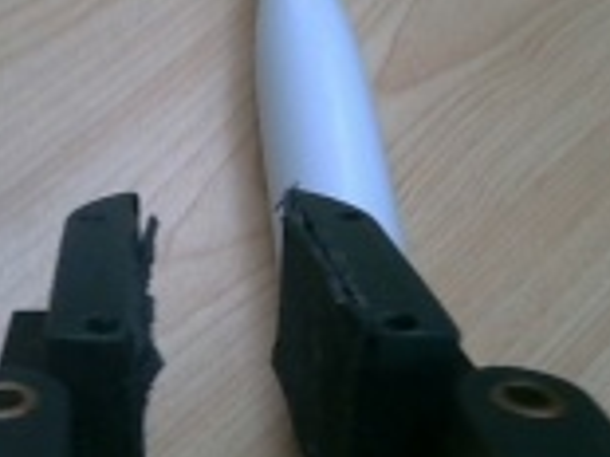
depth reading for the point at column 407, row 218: 201 millimetres
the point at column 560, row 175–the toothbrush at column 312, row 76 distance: 72 millimetres
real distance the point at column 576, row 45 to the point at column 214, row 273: 121 millimetres
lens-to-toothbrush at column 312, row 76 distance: 183 millimetres
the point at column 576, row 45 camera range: 240 millimetres
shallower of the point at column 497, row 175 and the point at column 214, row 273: the point at column 214, row 273
